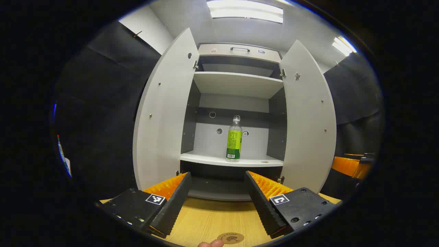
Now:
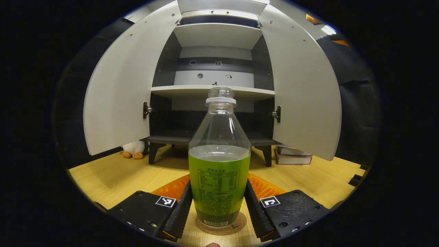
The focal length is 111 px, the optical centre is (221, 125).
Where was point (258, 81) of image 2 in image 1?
[272, 138]
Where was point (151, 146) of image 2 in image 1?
hidden
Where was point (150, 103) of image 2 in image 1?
[179, 169]
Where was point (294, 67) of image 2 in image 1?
[304, 153]
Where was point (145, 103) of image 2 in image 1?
[176, 172]
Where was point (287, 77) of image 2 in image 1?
[296, 158]
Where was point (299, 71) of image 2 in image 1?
[307, 159]
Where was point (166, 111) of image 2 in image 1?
[189, 165]
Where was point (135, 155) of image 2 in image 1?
hidden
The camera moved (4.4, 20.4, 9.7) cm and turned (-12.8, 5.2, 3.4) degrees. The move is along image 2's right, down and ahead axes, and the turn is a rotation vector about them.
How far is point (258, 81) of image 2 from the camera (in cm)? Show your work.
In image 1: (272, 138)
Lens distortion: too large to triangulate
Depth ≈ 52.2 cm
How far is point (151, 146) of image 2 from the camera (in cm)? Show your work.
In image 1: hidden, so can't triangulate
Depth ≈ 33.5 cm
